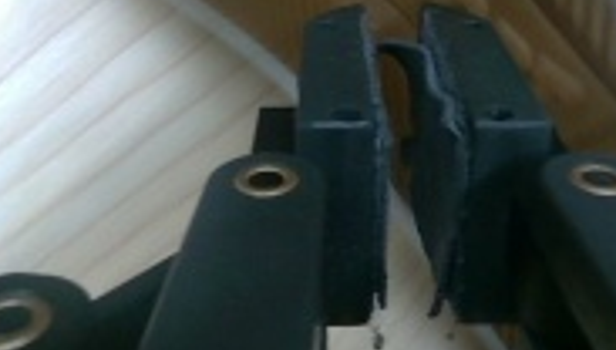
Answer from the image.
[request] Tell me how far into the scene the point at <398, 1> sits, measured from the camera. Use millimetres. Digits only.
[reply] 116
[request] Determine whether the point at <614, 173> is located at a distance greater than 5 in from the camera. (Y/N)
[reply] N
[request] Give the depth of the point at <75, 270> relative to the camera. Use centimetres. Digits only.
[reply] 14.8
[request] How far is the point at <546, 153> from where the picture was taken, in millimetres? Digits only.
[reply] 83
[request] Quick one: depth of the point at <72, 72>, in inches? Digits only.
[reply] 6.0
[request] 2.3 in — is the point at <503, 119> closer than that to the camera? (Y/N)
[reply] N
